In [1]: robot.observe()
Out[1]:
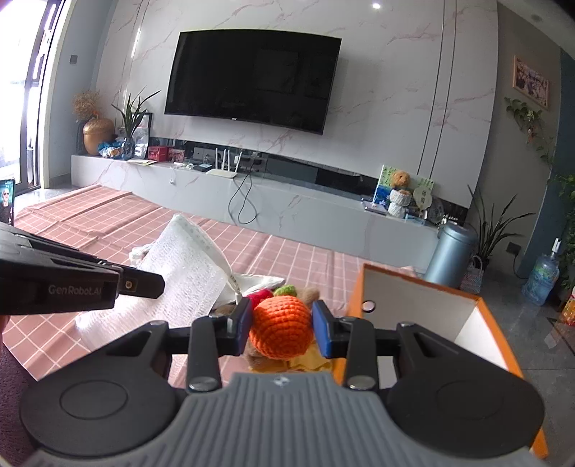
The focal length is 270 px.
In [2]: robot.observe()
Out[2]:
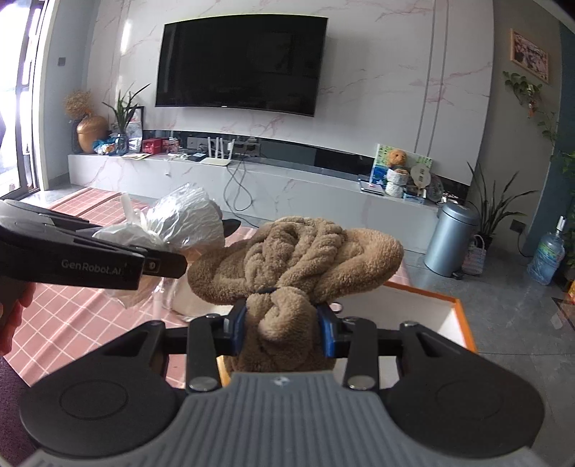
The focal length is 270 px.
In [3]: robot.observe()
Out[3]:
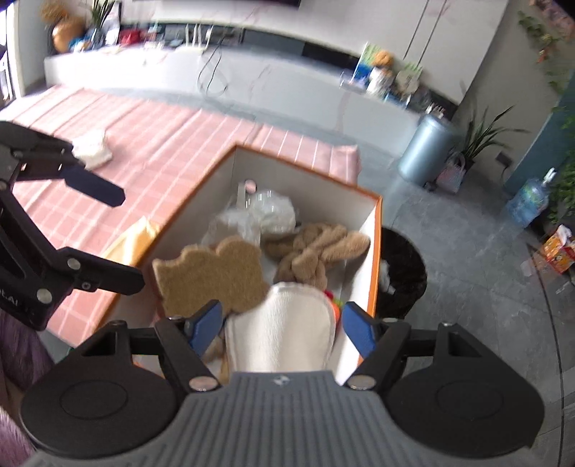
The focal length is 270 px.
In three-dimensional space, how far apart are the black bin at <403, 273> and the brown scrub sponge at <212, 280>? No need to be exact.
about 62 cm

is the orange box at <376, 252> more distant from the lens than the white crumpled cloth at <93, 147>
no

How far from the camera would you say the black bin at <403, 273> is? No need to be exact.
about 71 cm

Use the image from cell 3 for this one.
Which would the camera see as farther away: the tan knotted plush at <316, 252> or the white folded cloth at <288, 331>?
the tan knotted plush

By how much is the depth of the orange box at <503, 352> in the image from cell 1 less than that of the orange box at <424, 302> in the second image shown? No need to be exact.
11 cm

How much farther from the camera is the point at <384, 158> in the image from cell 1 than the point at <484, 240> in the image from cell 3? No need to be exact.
35 cm

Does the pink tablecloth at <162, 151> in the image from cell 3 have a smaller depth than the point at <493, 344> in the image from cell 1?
no

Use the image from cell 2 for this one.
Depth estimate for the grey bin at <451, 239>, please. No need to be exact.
about 128 cm

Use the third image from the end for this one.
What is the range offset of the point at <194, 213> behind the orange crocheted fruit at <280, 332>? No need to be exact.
about 161 cm

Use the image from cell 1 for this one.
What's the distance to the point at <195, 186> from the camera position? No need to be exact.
about 167 cm

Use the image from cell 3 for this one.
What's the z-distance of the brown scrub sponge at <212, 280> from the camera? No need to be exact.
about 25 cm

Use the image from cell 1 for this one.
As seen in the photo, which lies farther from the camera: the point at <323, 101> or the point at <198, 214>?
the point at <198, 214>

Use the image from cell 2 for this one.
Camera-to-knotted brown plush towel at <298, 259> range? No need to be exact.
about 15 cm

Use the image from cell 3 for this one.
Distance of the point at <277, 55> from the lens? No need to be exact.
about 140 cm

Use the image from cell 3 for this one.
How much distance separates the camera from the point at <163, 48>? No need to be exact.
about 125 cm

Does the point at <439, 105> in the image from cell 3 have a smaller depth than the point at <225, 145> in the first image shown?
yes

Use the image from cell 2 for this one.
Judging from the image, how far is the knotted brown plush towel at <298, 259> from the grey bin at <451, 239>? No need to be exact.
about 145 cm

